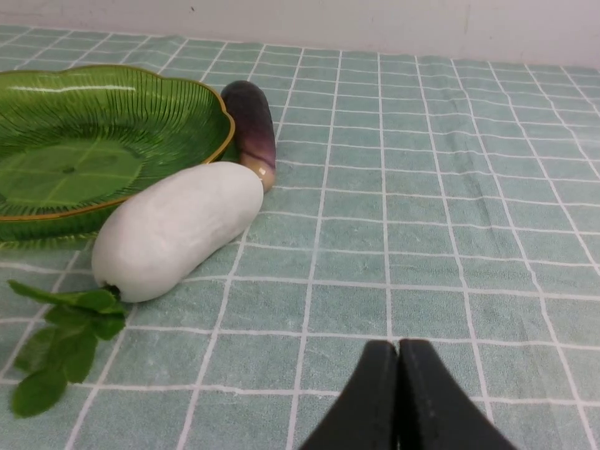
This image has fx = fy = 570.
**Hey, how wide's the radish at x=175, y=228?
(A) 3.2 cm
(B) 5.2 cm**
(B)

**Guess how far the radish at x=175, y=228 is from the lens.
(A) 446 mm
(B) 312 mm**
(B)

